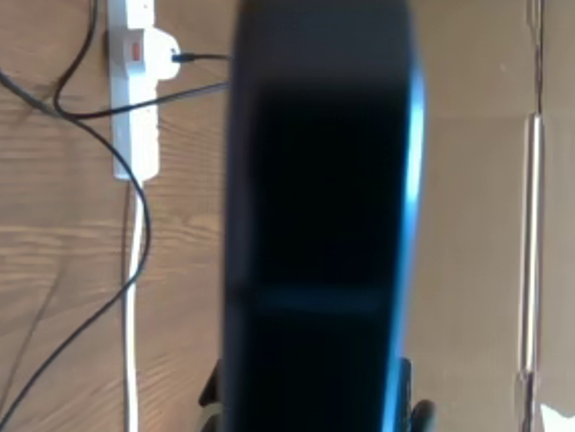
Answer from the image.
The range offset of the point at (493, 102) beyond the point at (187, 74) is 7.0 in.
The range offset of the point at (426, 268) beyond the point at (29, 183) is 19.8 in.
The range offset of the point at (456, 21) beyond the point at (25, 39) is 19.4 in.
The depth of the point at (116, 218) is 26.7 in.
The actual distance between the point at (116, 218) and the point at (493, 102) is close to 24.4 in.
